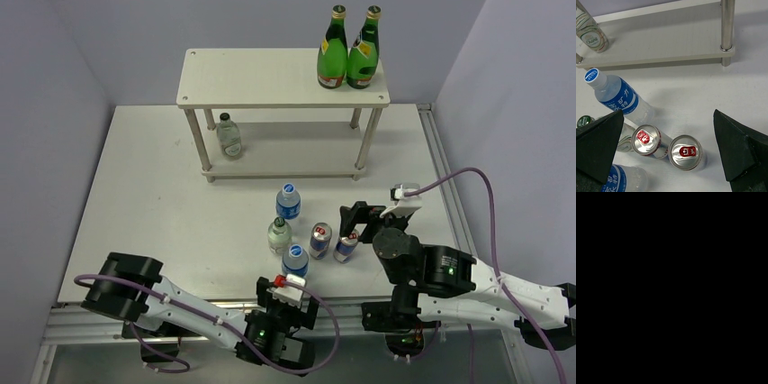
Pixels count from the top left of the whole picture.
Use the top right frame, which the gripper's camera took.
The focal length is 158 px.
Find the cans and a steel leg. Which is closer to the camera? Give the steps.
Cans: pixel (686, 152), depth ≈ 23.8 cm
Steel leg: pixel (726, 24), depth ≈ 31.8 cm
Depths: 23.8 < 31.8
Closer: cans
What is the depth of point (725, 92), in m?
0.404
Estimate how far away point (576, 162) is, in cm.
8.1
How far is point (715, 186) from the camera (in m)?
0.320
